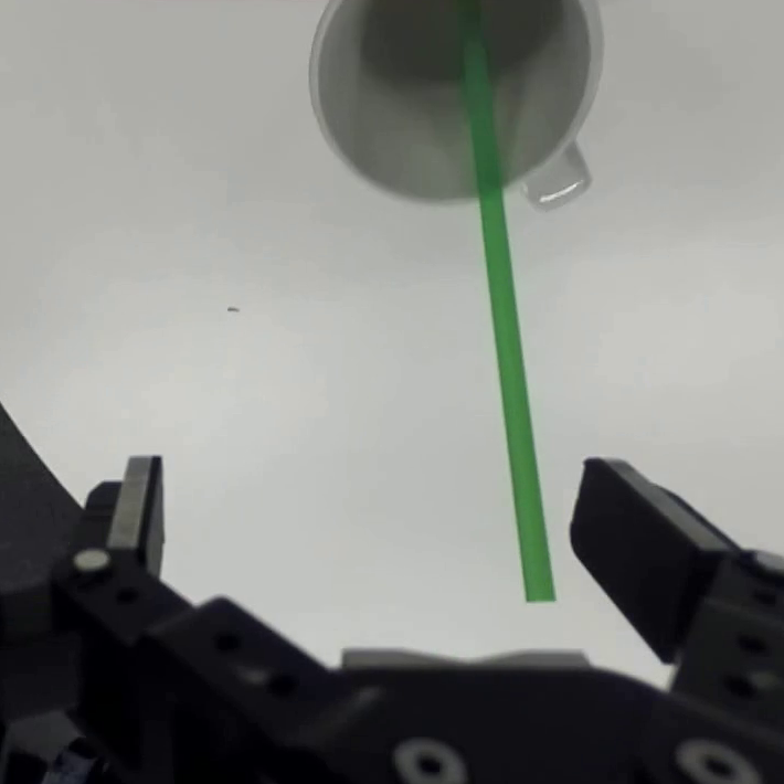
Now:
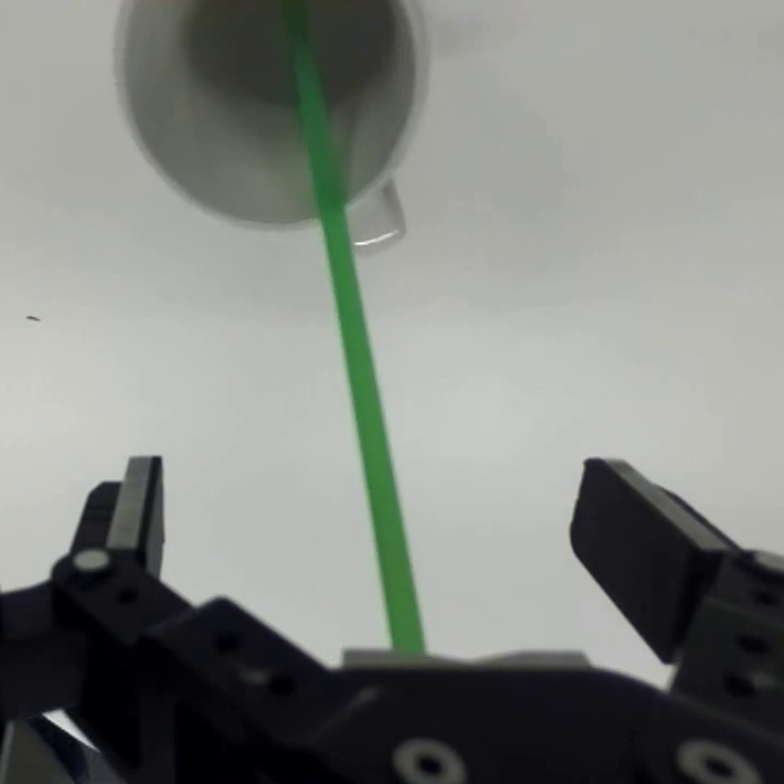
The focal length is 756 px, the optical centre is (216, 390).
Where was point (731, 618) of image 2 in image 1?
on the gripper
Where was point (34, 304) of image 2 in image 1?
[231, 297]
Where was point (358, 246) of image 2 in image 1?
[534, 207]
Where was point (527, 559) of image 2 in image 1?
[755, 478]
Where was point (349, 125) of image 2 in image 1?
[519, 90]
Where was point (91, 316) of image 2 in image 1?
[283, 300]
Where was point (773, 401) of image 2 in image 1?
out of view
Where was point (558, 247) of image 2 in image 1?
[753, 160]
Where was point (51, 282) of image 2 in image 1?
[244, 275]
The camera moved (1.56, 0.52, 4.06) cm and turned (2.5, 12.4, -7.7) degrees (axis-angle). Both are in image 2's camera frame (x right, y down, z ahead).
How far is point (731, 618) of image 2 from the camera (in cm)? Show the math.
Same point in image 1: it moves with the camera, so can't triangulate
Depth by eye ≈ 9.5 cm
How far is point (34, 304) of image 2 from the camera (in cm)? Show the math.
Same point in image 1: (231, 297)
Lens distortion: small
Without the rotation = (231, 297) rotated by (-2.5, -12.4, 7.7) degrees = (77, 321)
Shift in x = 77 − 34 = 43 px
Pixels from centre = 77 − 216 = -139 px
Depth = (focal length × move right − pixels from centre × move ahead) ÷ shift = (756 × 1.56 − (-139) × 4.06) ÷ 43 = (1179.36 − (-564.34)) ÷ 43 = 1743.7 ÷ 43 = 40.6 cm
